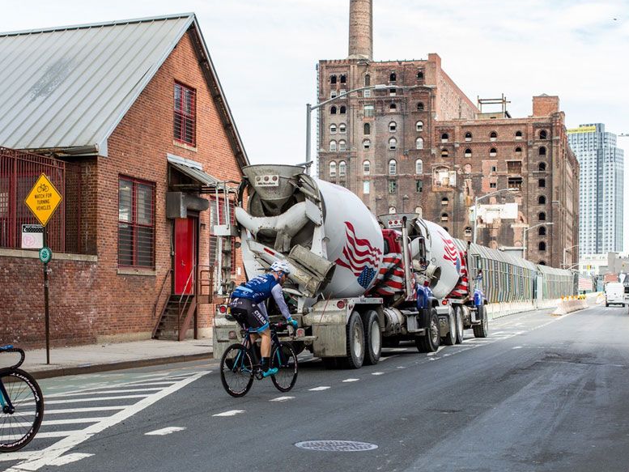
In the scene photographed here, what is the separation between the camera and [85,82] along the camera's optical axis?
85.2ft

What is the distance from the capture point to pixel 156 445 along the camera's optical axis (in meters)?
9.03

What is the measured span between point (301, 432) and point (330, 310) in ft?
24.3

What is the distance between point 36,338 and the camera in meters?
20.7

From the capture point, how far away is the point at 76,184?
2344 centimetres

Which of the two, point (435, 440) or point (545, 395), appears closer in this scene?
point (435, 440)

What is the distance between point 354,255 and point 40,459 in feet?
36.3

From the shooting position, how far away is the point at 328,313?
17305 mm

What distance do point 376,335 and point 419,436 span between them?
9.69 metres

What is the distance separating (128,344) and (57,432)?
14225mm

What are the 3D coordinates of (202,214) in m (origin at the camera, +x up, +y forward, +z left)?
(0.66, 29.09, 3.51)

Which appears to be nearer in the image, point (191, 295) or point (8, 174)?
point (8, 174)

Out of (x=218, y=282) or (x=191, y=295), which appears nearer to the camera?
(x=218, y=282)

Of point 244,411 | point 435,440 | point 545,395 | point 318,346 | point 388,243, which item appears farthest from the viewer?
point 388,243

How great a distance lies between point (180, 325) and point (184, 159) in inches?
205

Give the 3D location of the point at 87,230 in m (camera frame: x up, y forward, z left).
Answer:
(0.14, 23.32, 5.73)

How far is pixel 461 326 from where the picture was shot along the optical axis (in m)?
27.6

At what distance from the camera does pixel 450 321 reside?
1033 inches

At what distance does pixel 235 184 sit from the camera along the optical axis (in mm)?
18328

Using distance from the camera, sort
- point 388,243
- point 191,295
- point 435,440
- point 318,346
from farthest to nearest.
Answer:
point 191,295
point 388,243
point 318,346
point 435,440

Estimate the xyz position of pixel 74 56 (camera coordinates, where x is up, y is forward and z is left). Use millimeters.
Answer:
(5413, 27871, 7242)

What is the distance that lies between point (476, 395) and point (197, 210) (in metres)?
16.1

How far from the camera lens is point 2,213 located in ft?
71.0
